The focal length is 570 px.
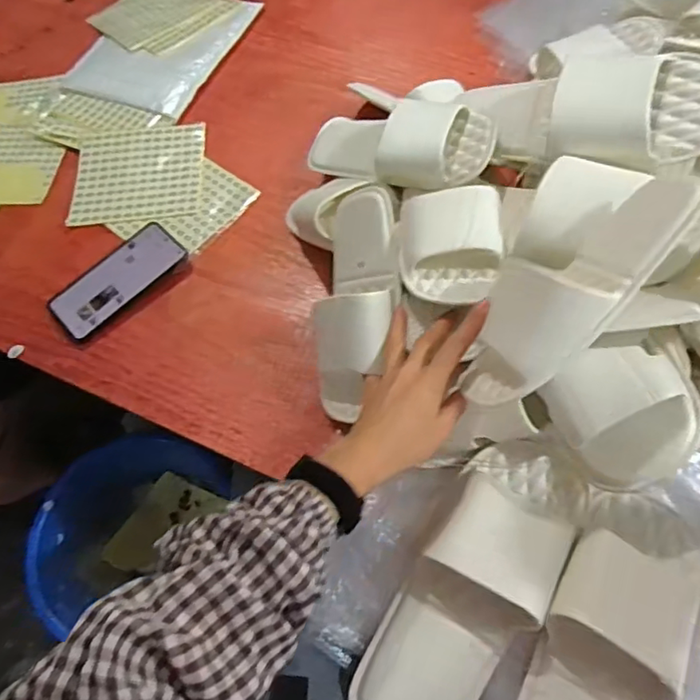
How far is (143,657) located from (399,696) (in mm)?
243

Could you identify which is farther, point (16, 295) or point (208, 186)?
point (208, 186)

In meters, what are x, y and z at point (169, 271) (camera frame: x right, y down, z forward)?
(-0.212, -0.092, 0.668)

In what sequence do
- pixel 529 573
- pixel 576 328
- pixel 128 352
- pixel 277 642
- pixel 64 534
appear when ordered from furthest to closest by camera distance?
pixel 64 534 > pixel 128 352 > pixel 529 573 > pixel 576 328 > pixel 277 642

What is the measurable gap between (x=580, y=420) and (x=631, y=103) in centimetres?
28.2

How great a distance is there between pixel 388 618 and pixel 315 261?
0.40 meters

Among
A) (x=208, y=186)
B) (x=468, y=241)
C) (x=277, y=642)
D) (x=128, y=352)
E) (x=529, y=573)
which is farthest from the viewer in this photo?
(x=208, y=186)

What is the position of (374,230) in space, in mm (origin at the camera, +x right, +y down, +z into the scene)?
(24, -119, 567)

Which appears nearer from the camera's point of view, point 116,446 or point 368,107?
point 368,107

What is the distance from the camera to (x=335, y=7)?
887 mm

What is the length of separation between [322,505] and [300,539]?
0.03m

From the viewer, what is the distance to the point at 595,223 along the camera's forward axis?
491 mm

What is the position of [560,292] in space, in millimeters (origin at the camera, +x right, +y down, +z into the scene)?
(153, -42, 414)

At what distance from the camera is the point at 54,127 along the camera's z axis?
31.24 inches

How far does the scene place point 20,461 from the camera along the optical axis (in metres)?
0.99

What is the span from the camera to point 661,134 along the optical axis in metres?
0.51

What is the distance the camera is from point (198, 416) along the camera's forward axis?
22.98 inches

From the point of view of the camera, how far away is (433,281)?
527 millimetres

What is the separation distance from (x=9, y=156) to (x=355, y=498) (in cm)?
69.3

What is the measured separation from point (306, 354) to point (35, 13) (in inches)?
29.70

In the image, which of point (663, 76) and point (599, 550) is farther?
point (663, 76)

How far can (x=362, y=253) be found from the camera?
579mm

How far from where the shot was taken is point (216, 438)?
1.872 feet
